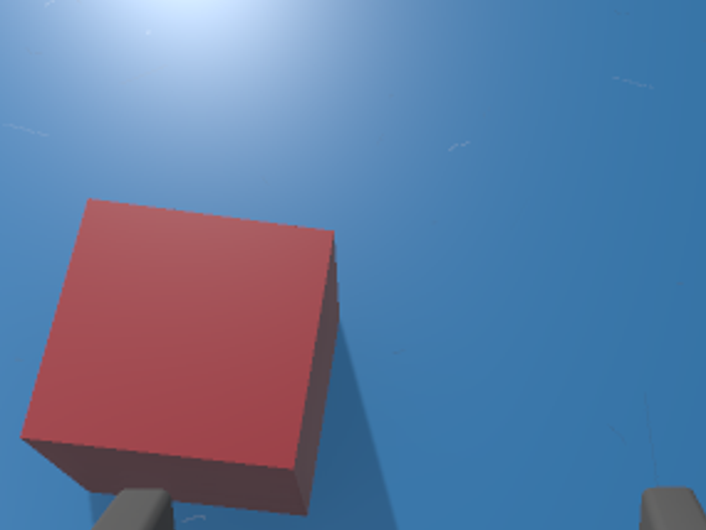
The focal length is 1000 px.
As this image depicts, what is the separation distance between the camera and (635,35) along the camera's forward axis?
0.913 ft

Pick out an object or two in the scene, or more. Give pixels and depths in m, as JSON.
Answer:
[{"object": "cube", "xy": [189, 357], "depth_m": 0.191}]

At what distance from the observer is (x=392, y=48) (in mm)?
277

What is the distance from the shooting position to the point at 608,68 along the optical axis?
274 mm

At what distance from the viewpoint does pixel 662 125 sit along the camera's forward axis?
0.874ft

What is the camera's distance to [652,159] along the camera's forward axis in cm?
26.2

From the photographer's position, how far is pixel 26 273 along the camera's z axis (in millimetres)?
250
